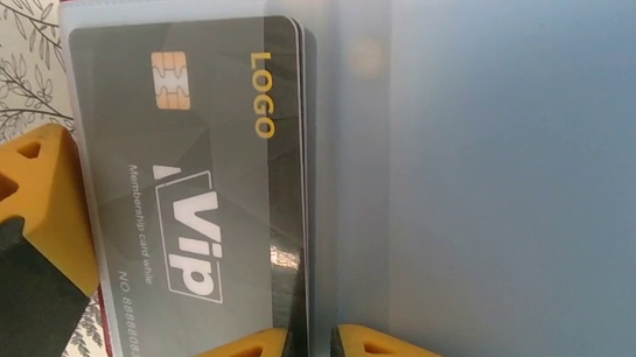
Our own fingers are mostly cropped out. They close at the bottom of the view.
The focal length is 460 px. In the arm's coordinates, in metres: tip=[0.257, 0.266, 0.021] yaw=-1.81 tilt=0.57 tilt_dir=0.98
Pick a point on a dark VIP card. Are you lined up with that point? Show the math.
Dark VIP card: at (190, 104)
Where the gripper would land: (313, 349)
Error right in the picture ≈ -0.023 m
Error up in the picture ≈ 0.049 m
Picture right, in the arm's axes = (cos(yaw), sin(yaw)) = (cos(-1.81), sin(-1.81)) = (-0.237, -0.972)
Picture up, in the arm's axes = (-sin(yaw), cos(yaw)) = (0.972, -0.237)
Move = error right · picture right + error up · picture up = -0.023 · (-0.237, -0.972) + 0.049 · (0.972, -0.237) = (0.053, 0.011) m
Goal = tip + move = (0.257, 0.266) + (0.053, 0.011) = (0.310, 0.277) m
Distance to move = √(0.053² + 0.011²) = 0.054 m
Lined up (within 0.02 m)? 0.054 ≥ 0.02, so no
